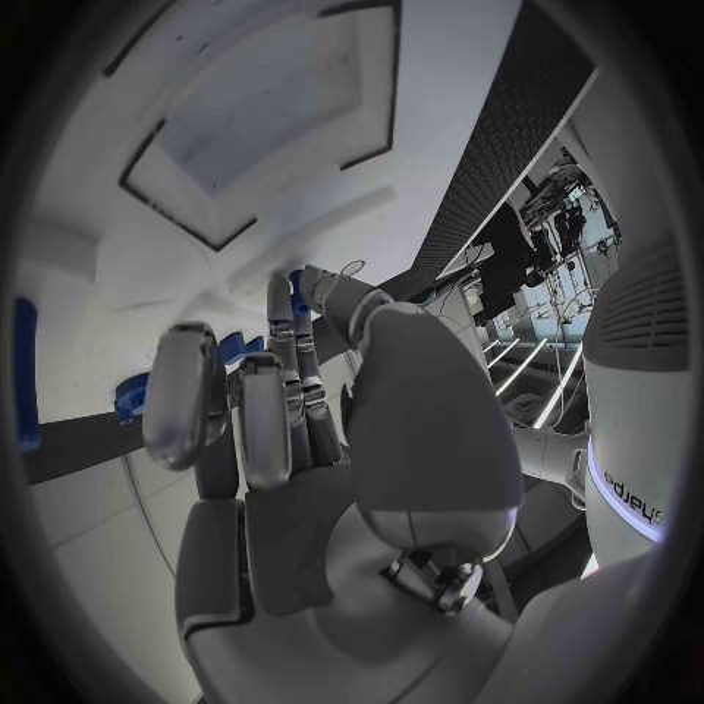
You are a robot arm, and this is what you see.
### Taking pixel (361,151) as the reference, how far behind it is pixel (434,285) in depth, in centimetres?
50.3

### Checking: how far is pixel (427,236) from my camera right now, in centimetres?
19.1

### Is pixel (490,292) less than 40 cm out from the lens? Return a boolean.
False

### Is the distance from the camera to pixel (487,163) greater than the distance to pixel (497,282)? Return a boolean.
False

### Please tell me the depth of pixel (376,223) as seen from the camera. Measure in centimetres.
11.9

